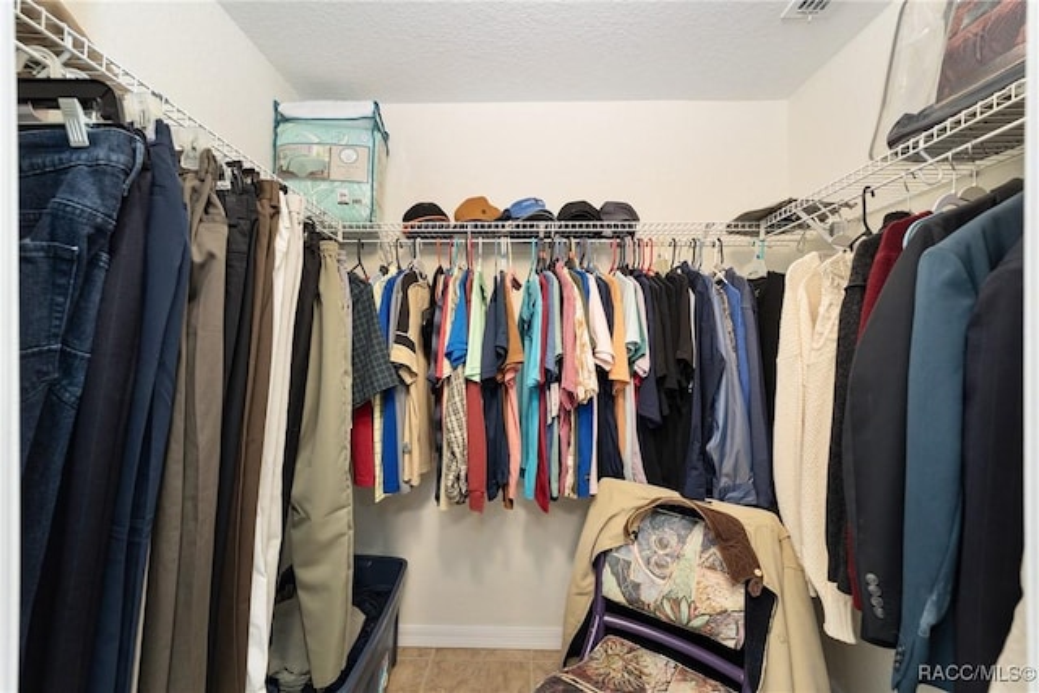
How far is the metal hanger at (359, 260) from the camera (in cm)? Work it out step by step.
Edges: (359, 239), (365, 280)
Real size ≈ 17.7 cm
Size in pixels = sqrt((365 - 359)^2 + (280 - 239)^2) = 41 px
Focal length ≈ 420 px
Distance = focal length * real size / size in pixels = 420 * 17.7 / 41 = 181.3 cm
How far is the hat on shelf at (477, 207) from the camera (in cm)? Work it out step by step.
Edges: (453, 213), (501, 212)
Real size ≈ 19.2 cm
Size in pixels = sqrt((501 - 453)^2 + (213 - 212)^2) = 48 px
Distance = focal length * real size / size in pixels = 420 * 19.2 / 48 = 168.0 cm
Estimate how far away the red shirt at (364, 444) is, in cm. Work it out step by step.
Edges: (362, 404), (364, 488)
Real size ≈ 28.1 cm
Size in pixels = sqrt((364 - 362)^2 + (488 - 404)^2) = 84 px
Distance = focal length * real size / size in pixels = 420 * 28.1 / 84 = 140.5 cm
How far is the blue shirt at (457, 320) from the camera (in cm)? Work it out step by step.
Edges: (465, 269), (453, 368)
Real size ≈ 34.7 cm
Size in pixels = sqrt((465 - 453)^2 + (368 - 269)^2) = 100 px
Distance = focal length * real size / size in pixels = 420 * 34.7 / 100 = 145.7 cm
